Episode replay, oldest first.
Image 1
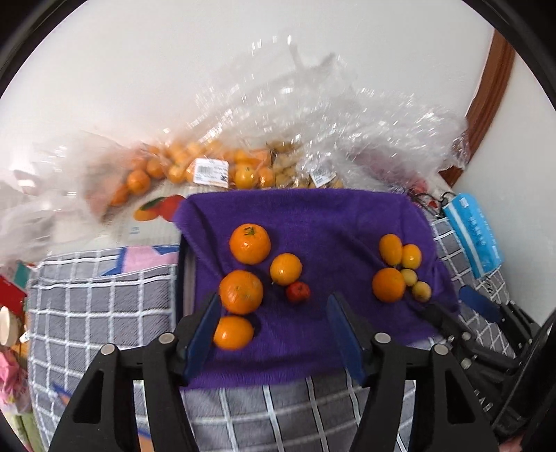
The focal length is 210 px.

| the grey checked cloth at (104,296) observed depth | 7.4 inches |
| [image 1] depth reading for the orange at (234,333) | 6.6 inches |
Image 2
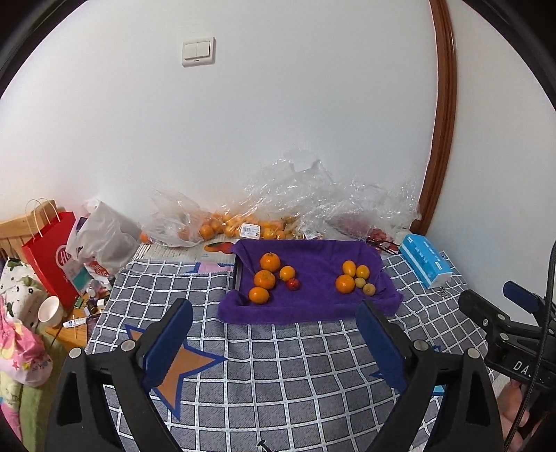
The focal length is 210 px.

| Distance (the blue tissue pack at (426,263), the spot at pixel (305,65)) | 23.3 inches |
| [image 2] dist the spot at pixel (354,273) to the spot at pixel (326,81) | 19.7 inches |
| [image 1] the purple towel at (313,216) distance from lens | 10.8 inches |
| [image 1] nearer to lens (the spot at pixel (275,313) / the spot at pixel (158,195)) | The spot at pixel (275,313) |
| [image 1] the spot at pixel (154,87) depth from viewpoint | 9.0 inches |
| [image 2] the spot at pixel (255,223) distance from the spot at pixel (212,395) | 16.6 inches |
